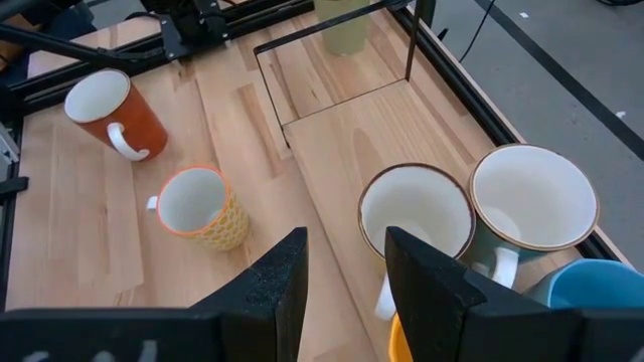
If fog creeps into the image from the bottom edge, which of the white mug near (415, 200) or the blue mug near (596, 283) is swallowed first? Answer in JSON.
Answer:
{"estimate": "the blue mug"}
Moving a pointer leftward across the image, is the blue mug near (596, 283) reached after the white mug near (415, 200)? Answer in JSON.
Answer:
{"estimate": "no"}
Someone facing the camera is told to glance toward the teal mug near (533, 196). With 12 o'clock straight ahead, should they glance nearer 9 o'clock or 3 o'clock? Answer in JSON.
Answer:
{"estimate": "9 o'clock"}
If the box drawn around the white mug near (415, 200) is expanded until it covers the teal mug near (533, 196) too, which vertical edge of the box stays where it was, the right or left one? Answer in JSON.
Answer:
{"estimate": "left"}
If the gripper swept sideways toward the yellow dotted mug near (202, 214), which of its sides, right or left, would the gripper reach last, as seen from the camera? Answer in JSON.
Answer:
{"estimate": "left"}
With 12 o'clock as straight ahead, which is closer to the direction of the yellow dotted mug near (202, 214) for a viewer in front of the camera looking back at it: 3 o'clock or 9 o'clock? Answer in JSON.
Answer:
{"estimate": "3 o'clock"}
